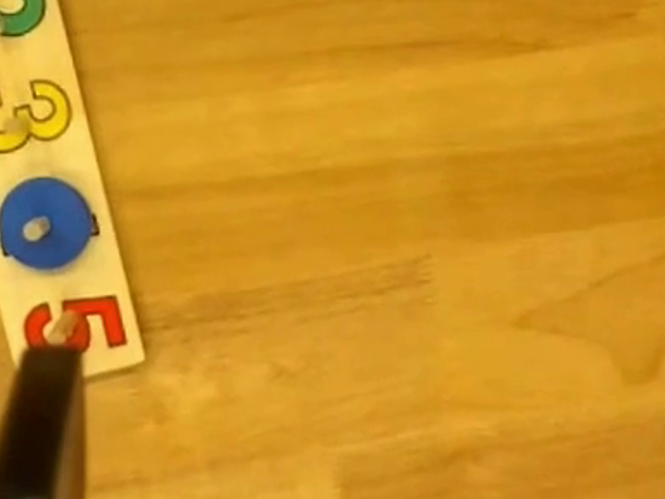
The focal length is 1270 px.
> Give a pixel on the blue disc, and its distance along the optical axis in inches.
(49,227), 20.6 in
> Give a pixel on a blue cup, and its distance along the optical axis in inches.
I don't see a blue cup.
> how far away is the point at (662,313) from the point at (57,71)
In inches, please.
10.9 in
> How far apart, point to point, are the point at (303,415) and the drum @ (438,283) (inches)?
I'd need a view that shows the drum, and this one doesn't.
